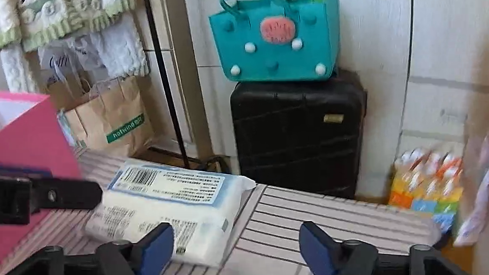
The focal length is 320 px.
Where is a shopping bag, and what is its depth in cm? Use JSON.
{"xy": [268, 38], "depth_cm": 69.3}
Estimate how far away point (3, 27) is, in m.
0.68
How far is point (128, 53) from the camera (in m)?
1.14
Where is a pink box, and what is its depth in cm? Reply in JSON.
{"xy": [8, 129], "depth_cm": 23.1}
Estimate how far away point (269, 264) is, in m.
0.22
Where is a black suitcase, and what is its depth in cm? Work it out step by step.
Pixel: (298, 135)
Opposite edges: (233, 120), (362, 136)
Size in pixels = √((362 − 233)² + (136 − 120)²) = 130 px
Actual size ≈ 33.4 cm
Distance from the camera = focal length × actual size / size in pixels = 320 × 33.4 / 130 = 82.2 cm
